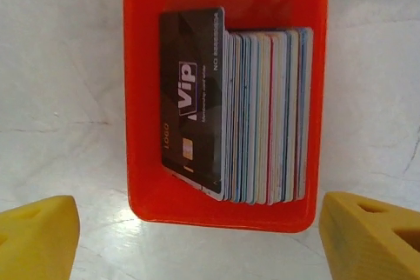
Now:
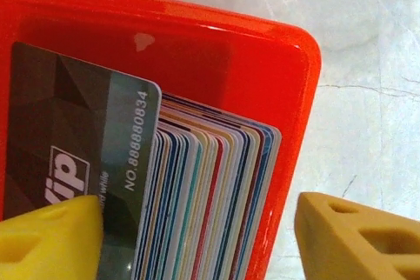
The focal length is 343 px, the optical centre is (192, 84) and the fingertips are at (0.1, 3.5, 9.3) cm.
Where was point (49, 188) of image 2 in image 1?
[179, 88]
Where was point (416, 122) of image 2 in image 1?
out of view
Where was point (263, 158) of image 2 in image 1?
[303, 47]
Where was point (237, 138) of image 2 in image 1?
[282, 35]
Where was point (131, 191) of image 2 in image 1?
[216, 71]
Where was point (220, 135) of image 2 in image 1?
[272, 34]
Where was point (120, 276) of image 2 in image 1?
[216, 125]
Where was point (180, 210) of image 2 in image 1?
[253, 82]
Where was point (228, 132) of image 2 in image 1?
[277, 33]
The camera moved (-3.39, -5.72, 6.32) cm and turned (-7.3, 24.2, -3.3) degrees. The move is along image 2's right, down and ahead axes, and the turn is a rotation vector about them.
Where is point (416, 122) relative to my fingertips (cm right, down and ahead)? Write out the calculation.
Same point in image 1: out of view, so can't triangulate
Estimated depth ~ 16.3 cm
Right of the camera ~ 10.8 cm
Down from the camera ~ 1.8 cm
Offset = (right, down, depth) - fingertips = (10.8, 1.8, 16.3) - (0.1, 3.5, 9.3) = (10.7, -1.7, 7.0) cm
Would closing now pinch that exact spot? no
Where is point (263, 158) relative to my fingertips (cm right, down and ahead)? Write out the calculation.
Same point in image 1: (303, 47)
Lens distortion: small
With the camera's turn undone = (303, 47) rotated by (7.3, -24.2, 3.3) degrees = (158, 6)
Parallax in y = 6 - 158 = -152 px
Pixels from centre = 6 - 84 = -78 px
Depth = (focal length * move down - pixels from centre * move ahead) / parallax = (343 * (-5.72) - (-78) * 6.32) / (-152) = (-1961.96 - (-492.96)) / (-152) = -1469 / (-152) = 9.7 cm
Right of the camera = (x - centre x) * depth / focal length = (263 - 192) * 9.7 / 343 = 2.0 cm
Down from the camera = (y - centre y) * depth / focal length = (158 - 84) * 9.7 / 343 = 2.1 cm
Offset = (right, down, depth) - fingertips = (2.0, 2.1, 9.7) - (0.1, 3.5, 9.3) = (1.9, -1.4, 0.4) cm
Would closing now pinch that exact spot? maybe
